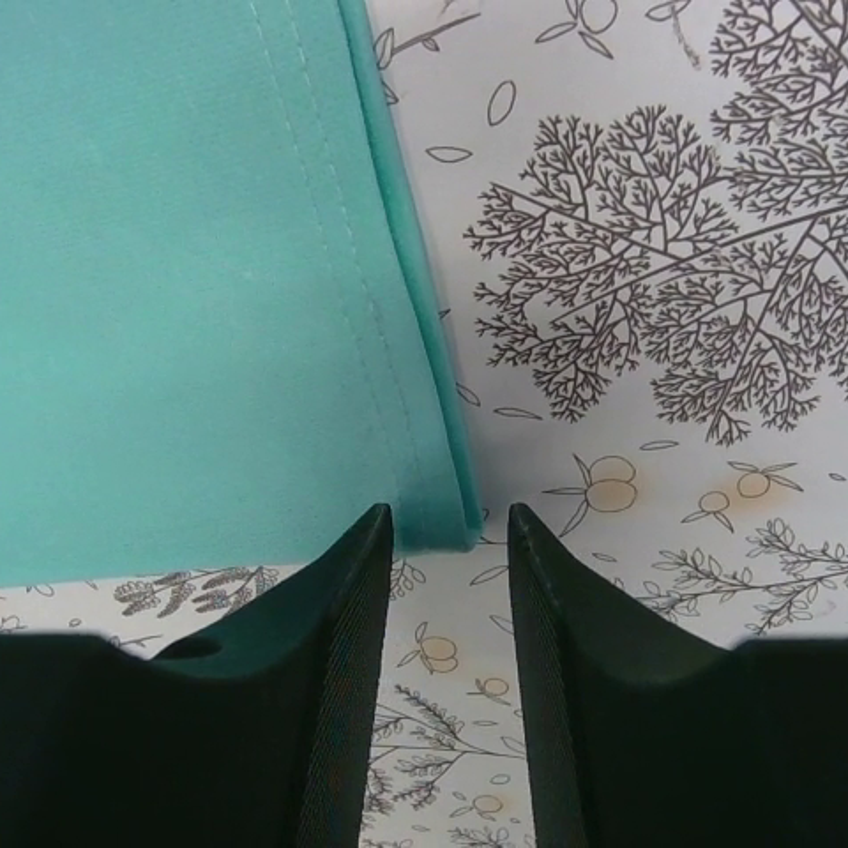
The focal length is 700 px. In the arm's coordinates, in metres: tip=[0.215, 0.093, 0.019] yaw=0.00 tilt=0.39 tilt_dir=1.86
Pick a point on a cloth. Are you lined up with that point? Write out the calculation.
Cloth: at (165, 357)
Going straight down, the gripper lands at: (453, 495)
Offset right in the picture ~ -0.063 m
Offset up in the picture ~ 0.031 m
Picture right, in the arm's axes = (cos(yaw), sin(yaw)) = (cos(0.00), sin(0.00)) = (1.000, 0.000)
Picture up, in the arm's axes = (-sin(yaw), cos(yaw)) = (0.000, 1.000)
Move = offset right * picture right + offset up * picture up = -0.063 * (1.000, 0.000) + 0.031 * (0.000, 1.000) = (-0.063, 0.031) m
New position = tip + move = (0.215, 0.093) + (-0.063, 0.031) = (0.152, 0.124) m
Distance to move = sqrt((-0.063)**2 + 0.031**2) = 0.070 m
Lined up (within 0.02 m)? 0.070 >= 0.02, so no
